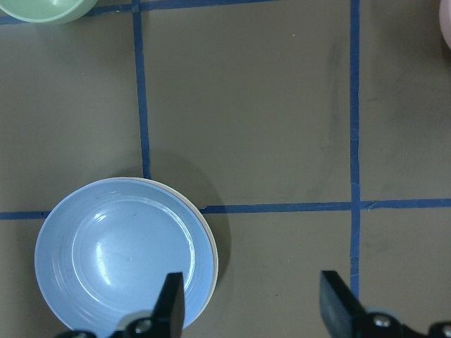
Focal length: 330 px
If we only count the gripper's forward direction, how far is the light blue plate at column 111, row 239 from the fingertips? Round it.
24 centimetres
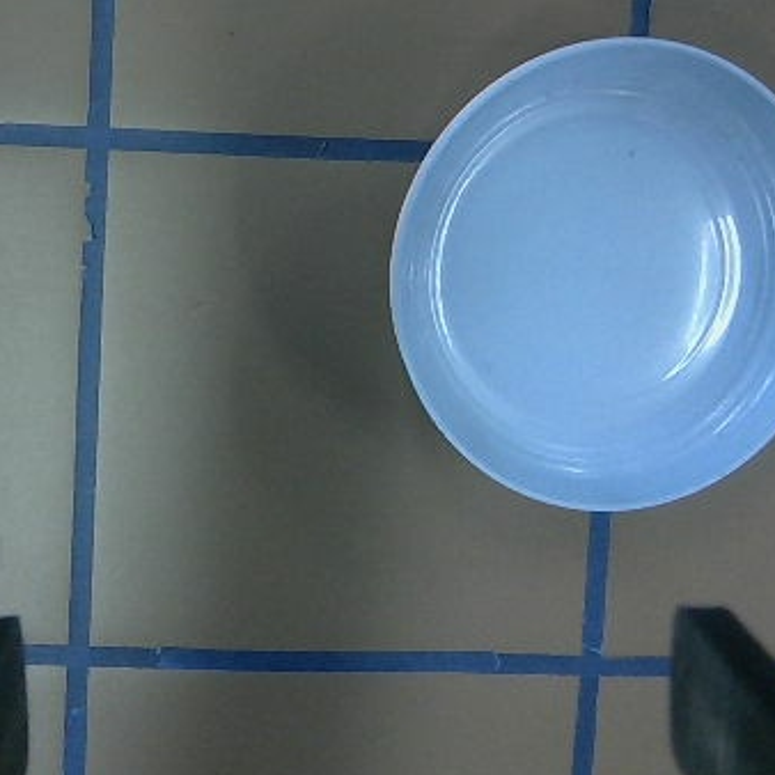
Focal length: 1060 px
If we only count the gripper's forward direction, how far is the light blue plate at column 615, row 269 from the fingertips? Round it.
33 centimetres
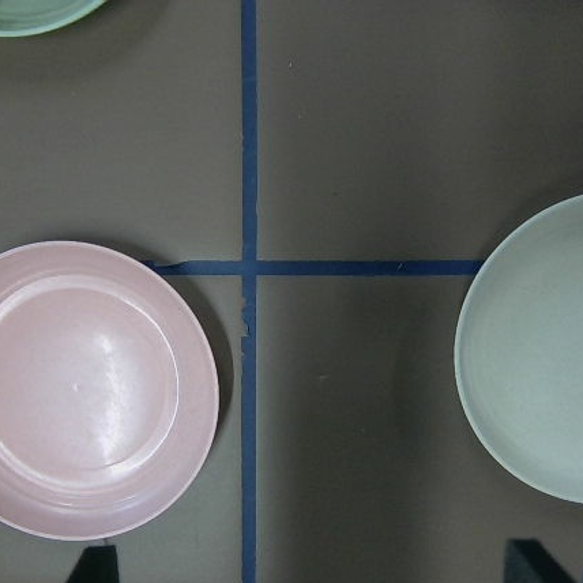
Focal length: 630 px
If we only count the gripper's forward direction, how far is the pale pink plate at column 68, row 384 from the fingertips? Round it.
28 centimetres
